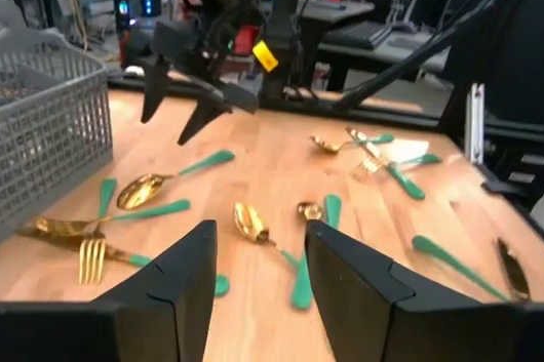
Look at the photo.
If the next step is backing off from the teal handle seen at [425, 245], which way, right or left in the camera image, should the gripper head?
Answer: Left
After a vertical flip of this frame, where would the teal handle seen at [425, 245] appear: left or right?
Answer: Right
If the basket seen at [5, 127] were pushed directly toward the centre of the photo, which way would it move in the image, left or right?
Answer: Right
